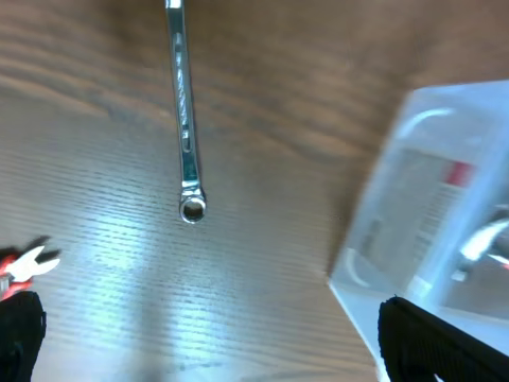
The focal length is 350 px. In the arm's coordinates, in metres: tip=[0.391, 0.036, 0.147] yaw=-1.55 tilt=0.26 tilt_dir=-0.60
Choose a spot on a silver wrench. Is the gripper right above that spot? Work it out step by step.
Silver wrench: pixel (192, 202)
Where the gripper would land: (179, 189)
Offset right in the image: about 0.010 m
Offset up in the image: about -0.010 m
Image right, in the arm's axes = (cos(yaw), sin(yaw)) = (cos(-1.55), sin(-1.55)) = (0.021, -1.000)
Image up, in the arm's axes = (-sin(yaw), cos(yaw)) = (1.000, 0.021)
Move = offset right * image right + offset up * image up = 0.010 * (0.021, -1.000) + (-0.010) * (1.000, 0.021) = (-0.010, -0.010) m
New position = tip + move = (0.391, 0.036) + (-0.010, -0.010) = (0.381, 0.026) m
Length of the move = sqrt((-0.010)^2 + (-0.010)^2) = 0.014 m
Lined up (within 0.02 m)? 0.014 < 0.02, so yes
